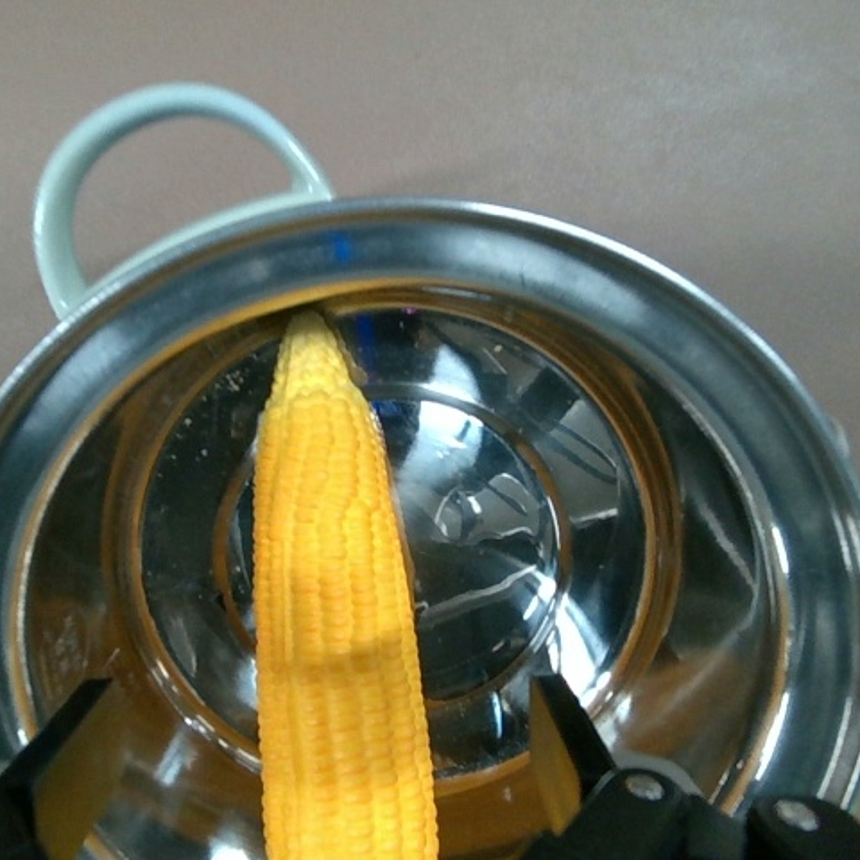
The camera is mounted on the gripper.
1. From the tips of the fingers, how far is it to the corn located at 335,608? Answer in a sentence.
Measured at the fingertips, my distance to the corn located at 335,608 is 1.8cm.
